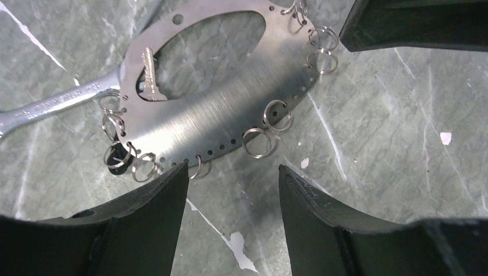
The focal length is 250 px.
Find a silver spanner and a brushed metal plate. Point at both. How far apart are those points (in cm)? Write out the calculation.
Silver spanner: pixel (24, 115), depth ≈ 20.3 cm
Brushed metal plate: pixel (187, 126), depth ≈ 19.0 cm
Difference across the image ≈ 13.8 cm
Depth difference = 20.3 - 19.0 = 1.3 cm
Distance = sqrt(difference across the image^2 + depth difference^2) = sqrt(13.8^2 + 1.3^2) = 13.9 cm
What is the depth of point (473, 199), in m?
0.18
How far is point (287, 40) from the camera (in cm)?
19.5
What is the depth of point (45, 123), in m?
0.20
